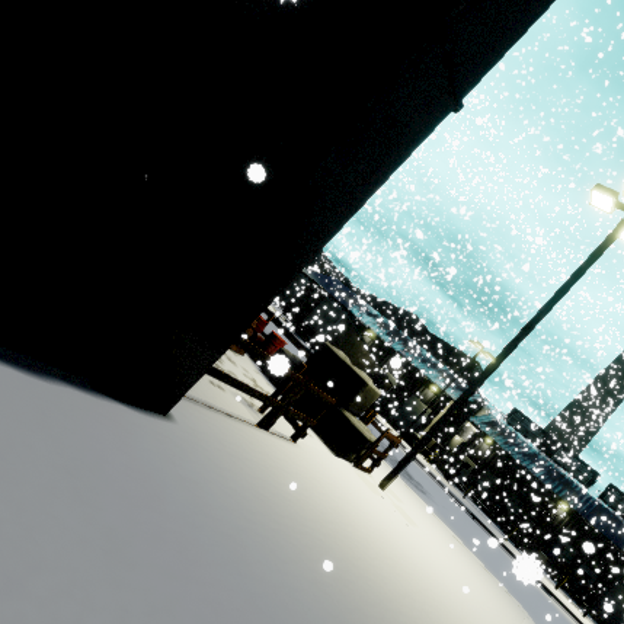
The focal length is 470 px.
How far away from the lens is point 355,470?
1099cm

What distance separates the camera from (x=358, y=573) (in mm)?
5524

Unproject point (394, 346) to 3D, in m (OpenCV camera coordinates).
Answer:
(8.25, 3.61, 44.55)

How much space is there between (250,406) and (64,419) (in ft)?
18.6

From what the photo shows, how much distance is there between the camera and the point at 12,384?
3.72 m

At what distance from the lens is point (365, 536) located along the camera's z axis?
23.3 ft

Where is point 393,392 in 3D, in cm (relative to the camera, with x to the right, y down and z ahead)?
(888, 875, 4850)

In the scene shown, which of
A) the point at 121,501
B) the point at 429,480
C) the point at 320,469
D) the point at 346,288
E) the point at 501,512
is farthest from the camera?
the point at 346,288

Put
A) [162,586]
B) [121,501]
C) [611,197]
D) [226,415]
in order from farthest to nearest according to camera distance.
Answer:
[611,197] → [226,415] → [121,501] → [162,586]

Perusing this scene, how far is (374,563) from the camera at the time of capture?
6320 millimetres

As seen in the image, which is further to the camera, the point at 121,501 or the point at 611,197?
the point at 611,197

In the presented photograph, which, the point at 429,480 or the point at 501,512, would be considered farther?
the point at 501,512

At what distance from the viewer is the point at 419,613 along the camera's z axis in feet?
19.5

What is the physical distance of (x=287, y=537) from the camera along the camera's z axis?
4.93 m

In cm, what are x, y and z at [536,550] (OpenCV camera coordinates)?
(1694, 1807, 3227)

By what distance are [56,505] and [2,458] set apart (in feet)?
1.42

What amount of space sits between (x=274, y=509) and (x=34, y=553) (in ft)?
10.4

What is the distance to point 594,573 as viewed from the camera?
38164 millimetres

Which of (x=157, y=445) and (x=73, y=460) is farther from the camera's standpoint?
(x=157, y=445)

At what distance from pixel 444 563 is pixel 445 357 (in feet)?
130

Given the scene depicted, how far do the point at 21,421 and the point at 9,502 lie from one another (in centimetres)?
85

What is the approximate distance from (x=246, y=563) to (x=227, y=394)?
16.3 feet

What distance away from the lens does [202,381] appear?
8276 mm
